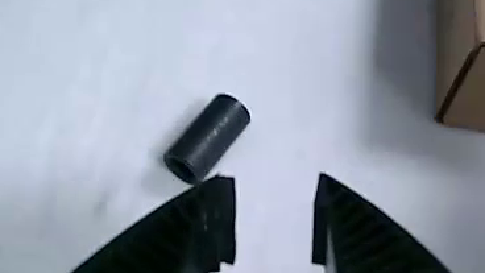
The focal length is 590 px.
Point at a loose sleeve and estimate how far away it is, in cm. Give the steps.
Location: (204, 137)
Opposite edges: (176, 176), (238, 99)
Span in the image = sqrt((238 - 176)^2 + (176 - 99)^2) = 99 px
Physical span ≈ 3.8 cm
Distance = focal length * physical span / span in the image = 590 * 3.8 / 99 = 22.6 cm
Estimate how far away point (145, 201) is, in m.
0.222
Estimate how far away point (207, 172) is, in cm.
22.6
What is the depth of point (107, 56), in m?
0.261
